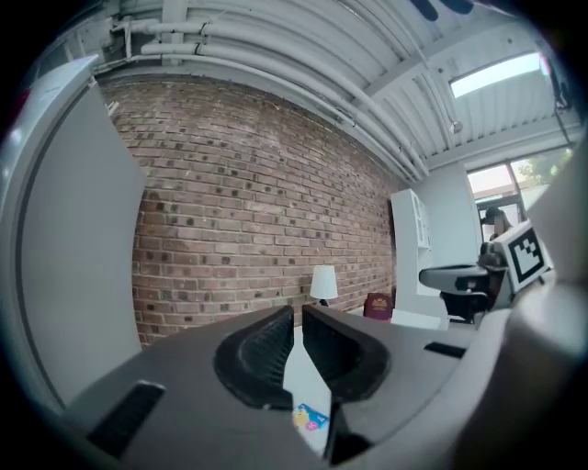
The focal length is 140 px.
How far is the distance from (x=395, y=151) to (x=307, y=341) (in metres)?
2.223

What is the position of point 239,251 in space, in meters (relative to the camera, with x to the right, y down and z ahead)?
(-0.291, 0.085, 0.672)

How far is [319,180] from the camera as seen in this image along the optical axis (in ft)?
3.285

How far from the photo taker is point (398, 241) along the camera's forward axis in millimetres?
1372

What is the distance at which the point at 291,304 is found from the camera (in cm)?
77.2

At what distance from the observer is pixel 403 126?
47.01 inches

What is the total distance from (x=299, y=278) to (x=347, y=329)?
78.1cm

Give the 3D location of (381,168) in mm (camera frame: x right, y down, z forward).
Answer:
(1193, -939, 1647)

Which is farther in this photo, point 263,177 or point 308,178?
point 308,178

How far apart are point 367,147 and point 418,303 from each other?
1960 millimetres

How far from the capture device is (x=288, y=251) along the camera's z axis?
804 mm

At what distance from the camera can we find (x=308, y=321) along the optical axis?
0.313 feet

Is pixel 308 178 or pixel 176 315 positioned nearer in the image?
pixel 176 315

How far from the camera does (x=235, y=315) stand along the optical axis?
0.614m

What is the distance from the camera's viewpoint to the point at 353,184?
1218 millimetres

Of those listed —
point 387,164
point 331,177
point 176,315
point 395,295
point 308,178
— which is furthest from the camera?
point 387,164

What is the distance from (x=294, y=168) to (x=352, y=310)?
1.173 m

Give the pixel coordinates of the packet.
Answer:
[310,420]
